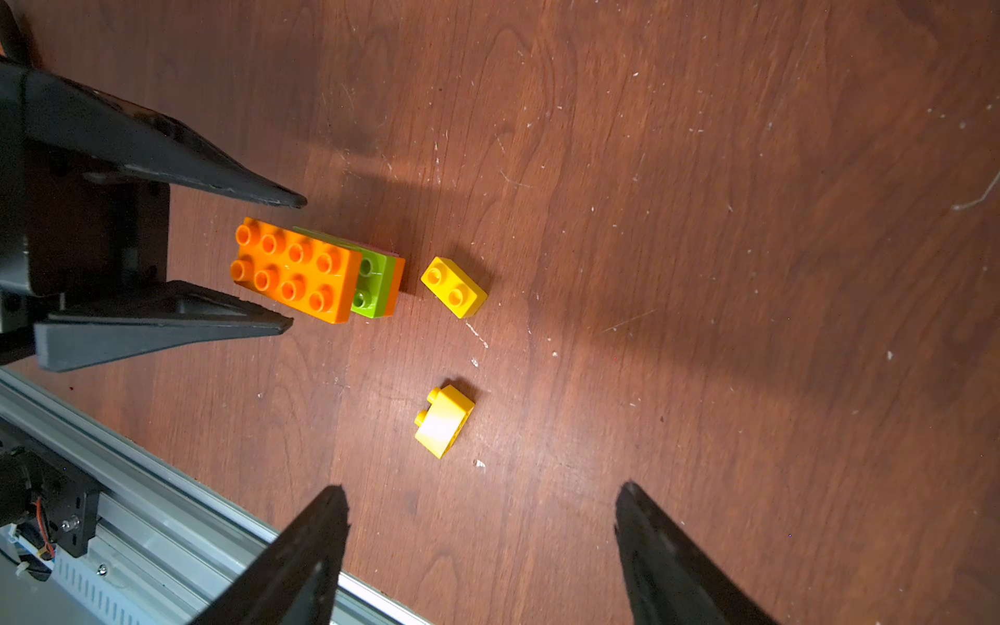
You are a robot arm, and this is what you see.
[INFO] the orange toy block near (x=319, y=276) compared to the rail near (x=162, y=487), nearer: The orange toy block.
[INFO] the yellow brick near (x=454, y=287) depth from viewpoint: 18.3 cm.
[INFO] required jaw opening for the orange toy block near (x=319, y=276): 3.3 cm.
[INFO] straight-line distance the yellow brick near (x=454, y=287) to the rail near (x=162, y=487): 33.4 cm.
